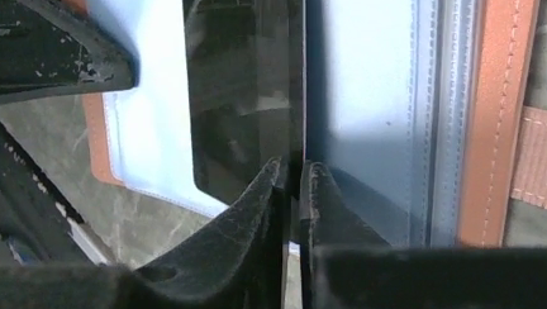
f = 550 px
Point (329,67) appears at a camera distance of 13.9 cm.
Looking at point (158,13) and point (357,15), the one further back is point (158,13).
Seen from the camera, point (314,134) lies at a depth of 14.9 cm.
